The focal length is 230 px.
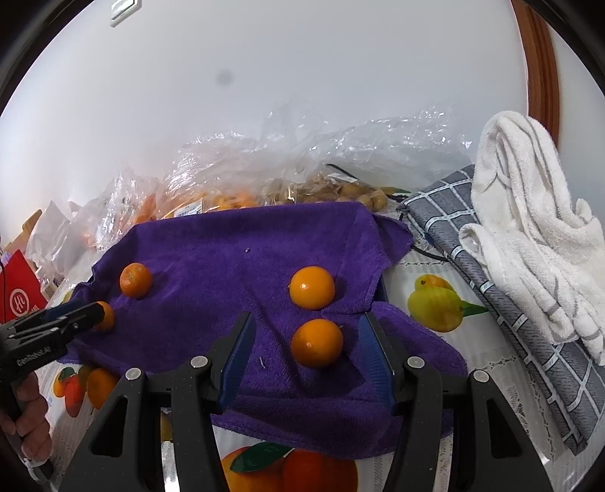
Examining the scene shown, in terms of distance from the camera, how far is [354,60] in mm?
250

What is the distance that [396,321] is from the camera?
0.416ft

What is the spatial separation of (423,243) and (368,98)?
23.5cm

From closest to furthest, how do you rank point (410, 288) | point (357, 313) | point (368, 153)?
1. point (357, 313)
2. point (410, 288)
3. point (368, 153)

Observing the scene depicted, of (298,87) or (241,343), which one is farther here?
(298,87)

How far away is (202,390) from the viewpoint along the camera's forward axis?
62 mm

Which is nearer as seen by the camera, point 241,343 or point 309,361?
point 241,343

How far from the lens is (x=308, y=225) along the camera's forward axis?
0.25 metres

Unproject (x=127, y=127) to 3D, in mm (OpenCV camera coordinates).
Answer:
(-366, -264, 311)

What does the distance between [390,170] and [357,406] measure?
275 mm

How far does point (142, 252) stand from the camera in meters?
0.27

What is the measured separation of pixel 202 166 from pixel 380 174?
255mm

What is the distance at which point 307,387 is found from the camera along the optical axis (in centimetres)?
13.1

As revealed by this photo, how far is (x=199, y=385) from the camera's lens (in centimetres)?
6.2

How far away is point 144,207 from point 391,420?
0.41 meters

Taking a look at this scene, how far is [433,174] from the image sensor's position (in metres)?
0.26

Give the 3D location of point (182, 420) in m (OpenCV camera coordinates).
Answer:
(-0.034, 0.045, 0.046)
